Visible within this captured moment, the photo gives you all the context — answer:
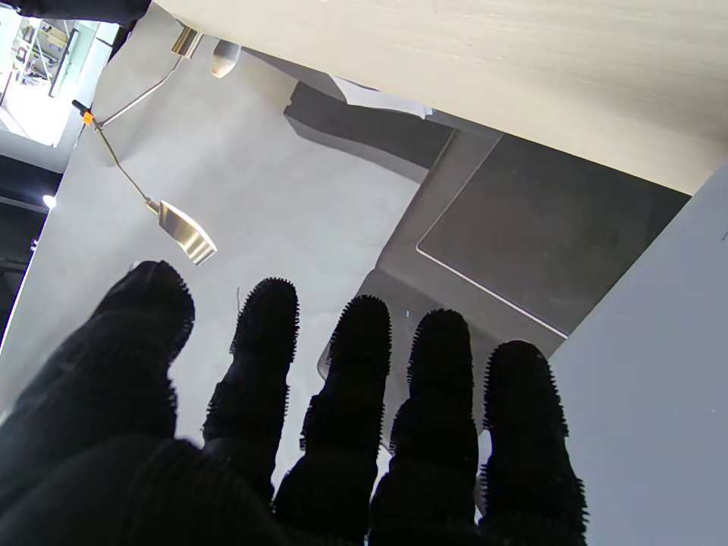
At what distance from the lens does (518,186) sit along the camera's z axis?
20.36 inches

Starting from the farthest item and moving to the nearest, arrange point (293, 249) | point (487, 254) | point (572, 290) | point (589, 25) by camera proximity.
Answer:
point (293, 249) → point (487, 254) → point (572, 290) → point (589, 25)

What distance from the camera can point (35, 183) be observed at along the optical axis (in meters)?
4.652

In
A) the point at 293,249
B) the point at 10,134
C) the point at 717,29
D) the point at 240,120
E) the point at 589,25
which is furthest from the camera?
the point at 10,134

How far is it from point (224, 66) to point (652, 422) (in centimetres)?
85.2

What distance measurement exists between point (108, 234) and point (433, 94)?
79.5 centimetres

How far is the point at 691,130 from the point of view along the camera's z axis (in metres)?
0.281

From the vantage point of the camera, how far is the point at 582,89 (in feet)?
0.975

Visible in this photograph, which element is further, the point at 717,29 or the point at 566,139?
the point at 566,139

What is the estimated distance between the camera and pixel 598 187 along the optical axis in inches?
18.71

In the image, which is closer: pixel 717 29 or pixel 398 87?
pixel 717 29

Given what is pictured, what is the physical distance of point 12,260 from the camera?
3787 millimetres

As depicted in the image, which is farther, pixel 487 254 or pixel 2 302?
pixel 2 302

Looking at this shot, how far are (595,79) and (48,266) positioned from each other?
1120 mm

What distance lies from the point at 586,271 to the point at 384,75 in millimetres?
298

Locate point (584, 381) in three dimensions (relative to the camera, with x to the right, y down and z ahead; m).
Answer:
(0.114, 0.057, 0.233)

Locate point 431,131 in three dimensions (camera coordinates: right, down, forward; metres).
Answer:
(0.091, -0.199, 0.609)

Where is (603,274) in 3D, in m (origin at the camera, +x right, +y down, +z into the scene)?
(0.236, 0.003, 0.453)

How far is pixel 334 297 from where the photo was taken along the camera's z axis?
587 millimetres

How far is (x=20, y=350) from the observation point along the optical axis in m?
0.958

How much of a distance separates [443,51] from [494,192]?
0.220 m

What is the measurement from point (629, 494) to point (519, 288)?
12.44 inches

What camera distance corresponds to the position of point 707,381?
18.3cm
